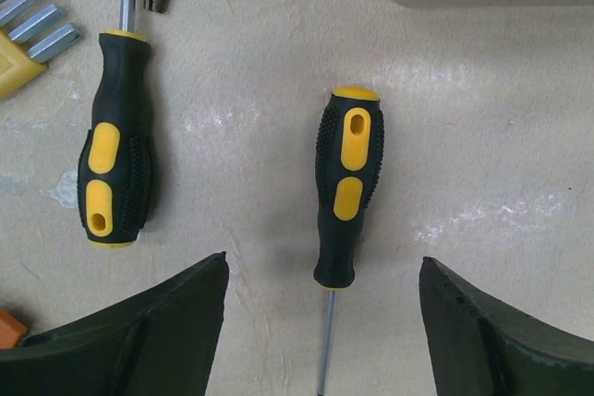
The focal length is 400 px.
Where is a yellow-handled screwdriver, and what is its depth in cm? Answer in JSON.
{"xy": [115, 162], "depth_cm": 14.8}
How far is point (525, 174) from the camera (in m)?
0.175
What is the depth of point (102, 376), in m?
0.070
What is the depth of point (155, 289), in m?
0.106
